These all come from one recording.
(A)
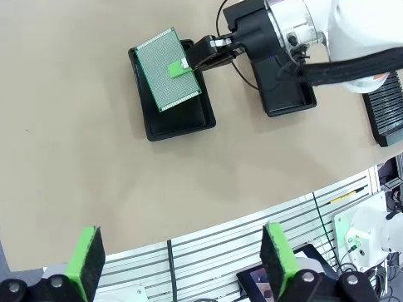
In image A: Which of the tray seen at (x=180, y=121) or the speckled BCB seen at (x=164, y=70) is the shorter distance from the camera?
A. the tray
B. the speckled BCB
B

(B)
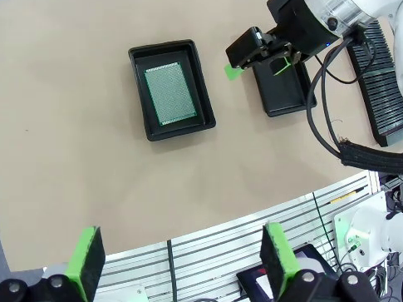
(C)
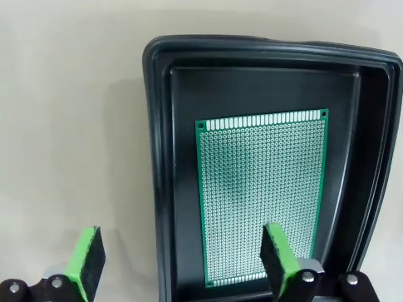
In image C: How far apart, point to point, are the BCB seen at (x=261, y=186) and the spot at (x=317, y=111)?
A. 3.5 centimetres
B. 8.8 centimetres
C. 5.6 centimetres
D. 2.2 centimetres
C

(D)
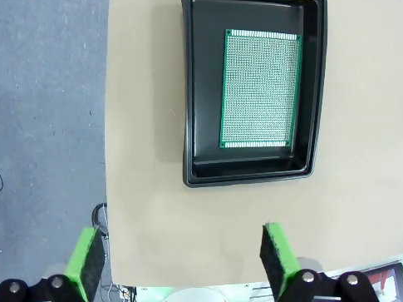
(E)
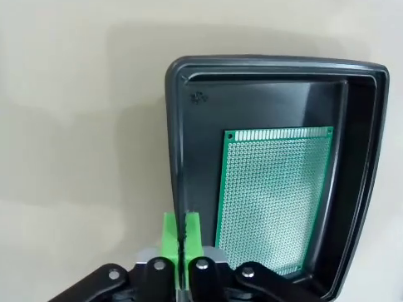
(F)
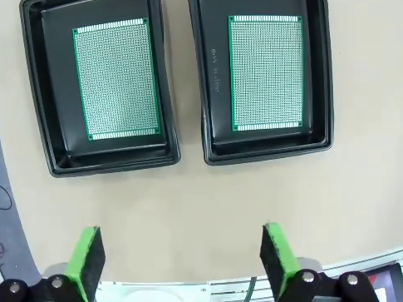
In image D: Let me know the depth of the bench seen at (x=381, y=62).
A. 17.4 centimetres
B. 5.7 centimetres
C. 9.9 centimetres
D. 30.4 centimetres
D

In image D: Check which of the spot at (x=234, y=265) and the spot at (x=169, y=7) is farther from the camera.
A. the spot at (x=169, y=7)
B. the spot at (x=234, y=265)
B

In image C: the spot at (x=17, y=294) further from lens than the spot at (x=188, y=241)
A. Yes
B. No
B

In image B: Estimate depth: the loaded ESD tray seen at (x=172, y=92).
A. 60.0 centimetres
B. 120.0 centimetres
A

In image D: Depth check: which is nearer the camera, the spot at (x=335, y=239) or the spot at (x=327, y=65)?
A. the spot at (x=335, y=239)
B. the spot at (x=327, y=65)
B

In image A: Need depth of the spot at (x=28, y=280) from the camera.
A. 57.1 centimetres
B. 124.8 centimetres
B

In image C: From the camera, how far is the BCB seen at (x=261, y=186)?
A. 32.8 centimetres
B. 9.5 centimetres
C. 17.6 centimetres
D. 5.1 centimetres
C

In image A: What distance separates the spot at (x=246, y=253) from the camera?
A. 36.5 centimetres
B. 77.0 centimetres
B

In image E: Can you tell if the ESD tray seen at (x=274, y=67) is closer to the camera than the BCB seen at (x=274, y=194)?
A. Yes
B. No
A

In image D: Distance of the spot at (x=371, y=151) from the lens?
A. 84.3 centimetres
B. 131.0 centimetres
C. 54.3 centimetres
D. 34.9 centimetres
D

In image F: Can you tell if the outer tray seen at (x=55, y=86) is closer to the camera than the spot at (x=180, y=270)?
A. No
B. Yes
B

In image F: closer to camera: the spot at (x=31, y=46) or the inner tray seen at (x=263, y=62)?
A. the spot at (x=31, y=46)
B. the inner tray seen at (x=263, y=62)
A

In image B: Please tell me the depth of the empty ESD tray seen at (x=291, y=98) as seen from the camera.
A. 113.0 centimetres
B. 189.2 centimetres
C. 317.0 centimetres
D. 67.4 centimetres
D

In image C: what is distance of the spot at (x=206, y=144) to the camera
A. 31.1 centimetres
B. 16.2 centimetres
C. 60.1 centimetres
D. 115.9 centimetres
B

